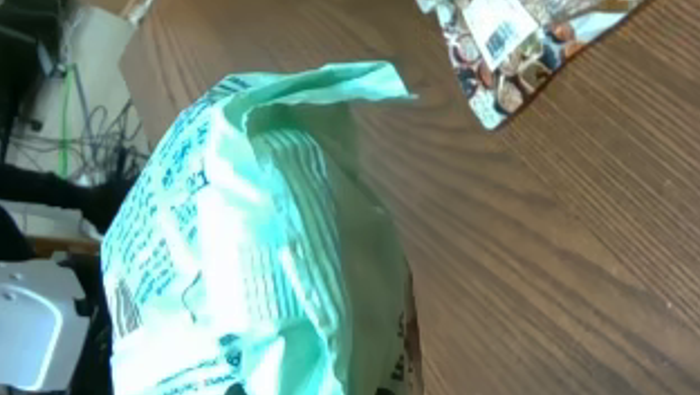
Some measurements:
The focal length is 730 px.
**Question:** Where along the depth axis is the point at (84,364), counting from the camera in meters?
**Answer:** Approx. 0.417 metres.

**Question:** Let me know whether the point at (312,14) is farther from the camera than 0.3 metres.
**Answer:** Yes.

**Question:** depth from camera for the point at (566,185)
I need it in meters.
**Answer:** Approx. 0.399 metres.

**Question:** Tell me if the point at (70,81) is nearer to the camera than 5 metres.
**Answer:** Yes.

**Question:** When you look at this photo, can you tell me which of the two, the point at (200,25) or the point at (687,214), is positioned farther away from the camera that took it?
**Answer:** The point at (200,25).

